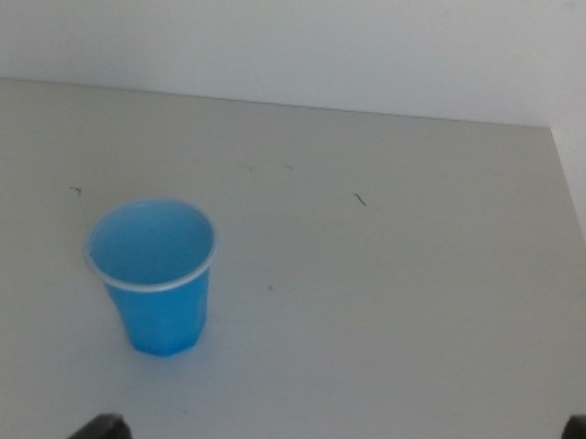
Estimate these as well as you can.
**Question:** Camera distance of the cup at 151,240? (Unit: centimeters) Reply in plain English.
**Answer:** The z-distance from the camera to the cup at 151,240 is 40.9 cm.

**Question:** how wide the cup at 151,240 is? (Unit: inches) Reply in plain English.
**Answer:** The real width of the cup at 151,240 is roughly 2.5 in.

